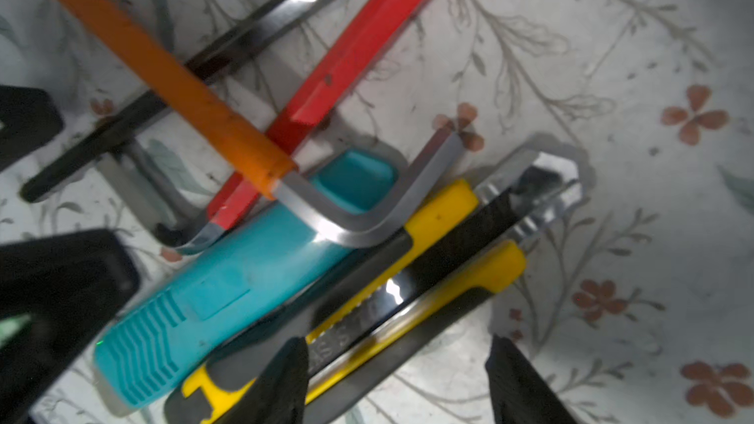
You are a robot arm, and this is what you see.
1. Looking at this image, is the gripper to the left of the teal knife at column 228, row 288? Return a boolean.
False
2. Is the gripper's alignment error with respect to the yellow-black utility knife at column 436, row 257 at most 0.59 in? Return a boolean.
False
